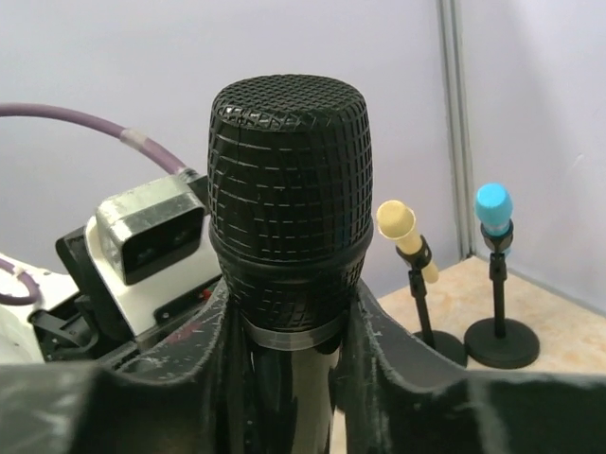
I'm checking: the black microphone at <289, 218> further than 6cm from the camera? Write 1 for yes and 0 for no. 1
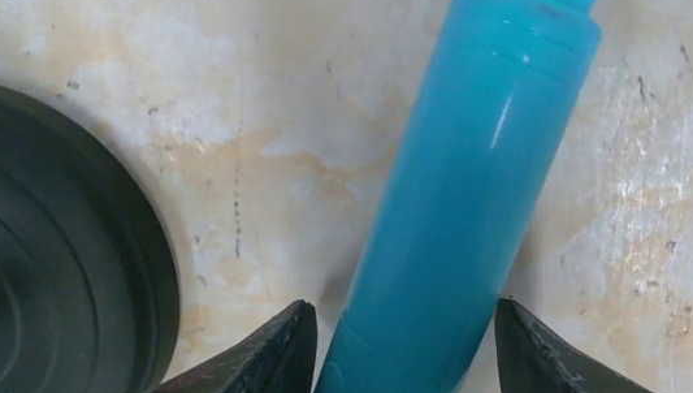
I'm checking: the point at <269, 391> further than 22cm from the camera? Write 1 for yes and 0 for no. 0
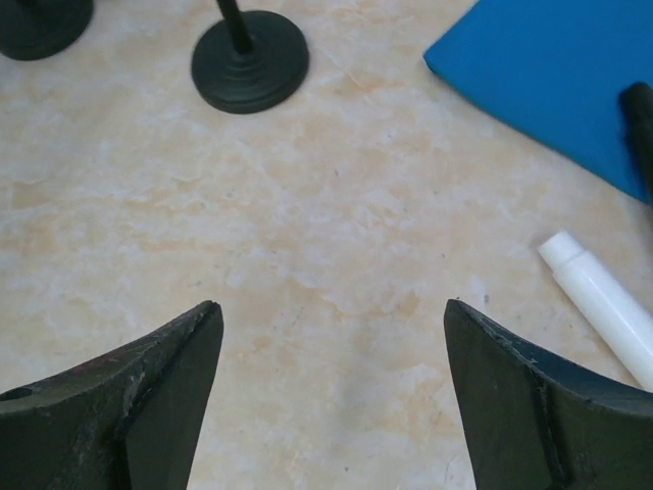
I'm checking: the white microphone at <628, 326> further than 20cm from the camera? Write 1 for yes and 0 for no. 1
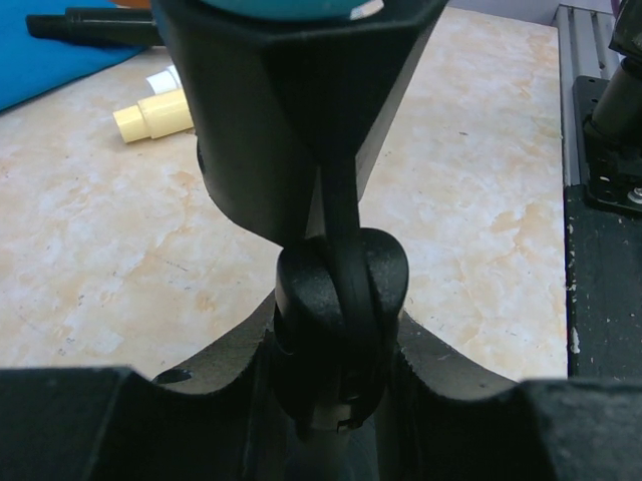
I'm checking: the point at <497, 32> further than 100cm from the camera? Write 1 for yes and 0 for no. 0
